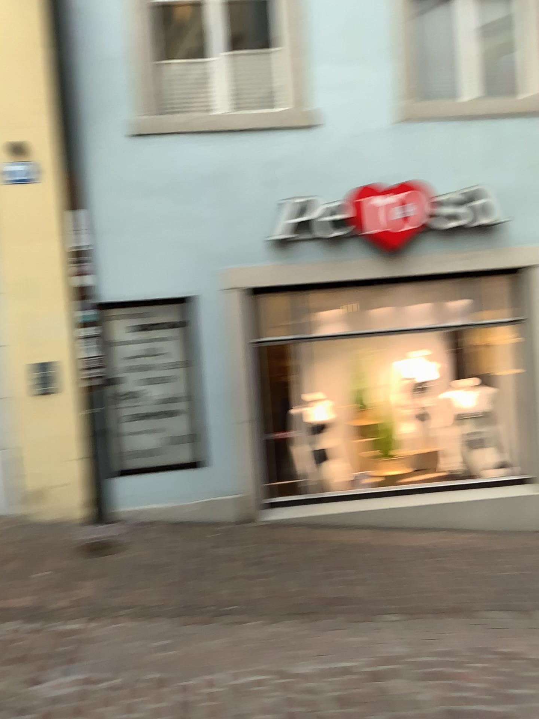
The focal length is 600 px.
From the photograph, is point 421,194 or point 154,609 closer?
point 154,609

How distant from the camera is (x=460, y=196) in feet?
15.0

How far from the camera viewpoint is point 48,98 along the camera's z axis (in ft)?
14.4

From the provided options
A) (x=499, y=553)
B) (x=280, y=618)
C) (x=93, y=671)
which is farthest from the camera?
(x=499, y=553)

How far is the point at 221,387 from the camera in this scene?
4.70 m

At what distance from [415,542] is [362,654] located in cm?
165

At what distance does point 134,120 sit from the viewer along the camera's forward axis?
15.0 ft

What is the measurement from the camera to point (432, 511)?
4828 mm

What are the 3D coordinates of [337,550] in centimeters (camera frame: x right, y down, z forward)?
(47, 137, 414)

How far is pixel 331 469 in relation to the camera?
4914mm

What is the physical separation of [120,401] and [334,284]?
191cm

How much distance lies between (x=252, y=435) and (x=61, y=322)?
1.69m

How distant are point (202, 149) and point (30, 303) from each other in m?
1.75

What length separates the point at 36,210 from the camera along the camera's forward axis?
4414 millimetres

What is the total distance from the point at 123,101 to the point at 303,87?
1.38m

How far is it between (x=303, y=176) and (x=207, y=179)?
2.42 feet

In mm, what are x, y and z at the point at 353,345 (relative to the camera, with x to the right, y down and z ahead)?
(702, -51, 4918)

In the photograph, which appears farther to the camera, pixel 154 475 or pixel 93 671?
pixel 154 475

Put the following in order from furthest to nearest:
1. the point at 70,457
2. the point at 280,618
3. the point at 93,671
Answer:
the point at 70,457 > the point at 280,618 > the point at 93,671

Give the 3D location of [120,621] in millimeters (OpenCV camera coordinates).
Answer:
(-755, 1377, 3064)

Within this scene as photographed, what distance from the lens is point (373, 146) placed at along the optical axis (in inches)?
183

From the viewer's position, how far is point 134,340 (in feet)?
15.2

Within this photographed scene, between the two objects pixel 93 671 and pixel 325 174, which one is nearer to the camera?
pixel 93 671
